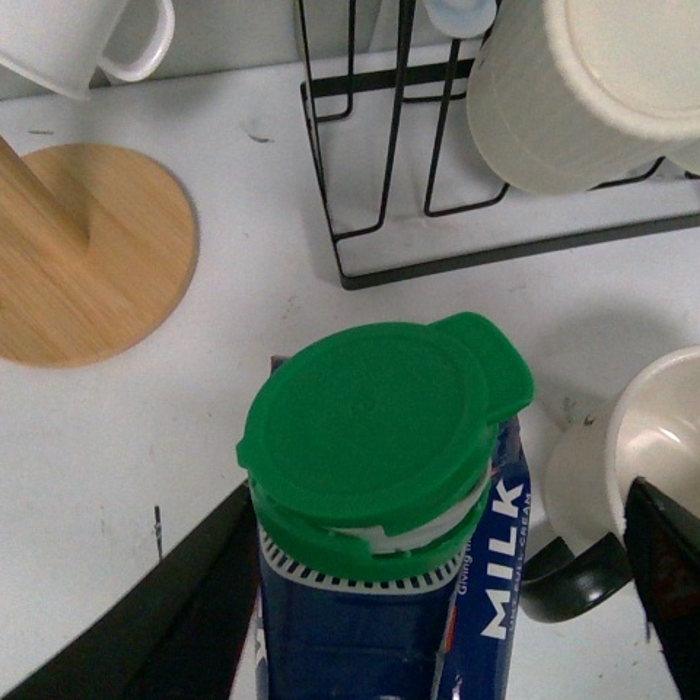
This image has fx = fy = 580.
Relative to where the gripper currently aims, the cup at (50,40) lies 0.12 m to the left and 0.07 m up.
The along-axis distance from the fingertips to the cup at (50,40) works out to 0.14 m.
